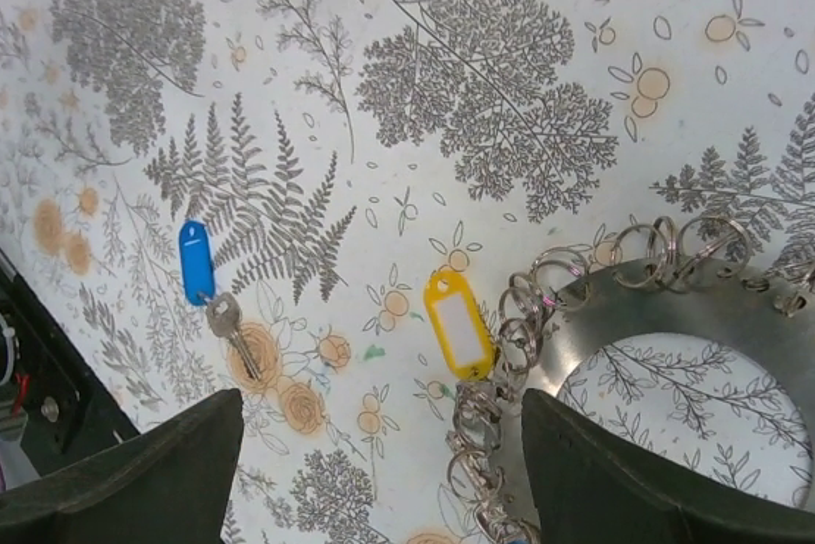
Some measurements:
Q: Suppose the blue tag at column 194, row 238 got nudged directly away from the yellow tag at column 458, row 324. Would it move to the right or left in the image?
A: Left
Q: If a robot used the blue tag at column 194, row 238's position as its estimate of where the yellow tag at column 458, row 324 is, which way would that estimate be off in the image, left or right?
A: Left
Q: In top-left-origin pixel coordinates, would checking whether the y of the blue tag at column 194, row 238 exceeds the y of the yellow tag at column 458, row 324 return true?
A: No
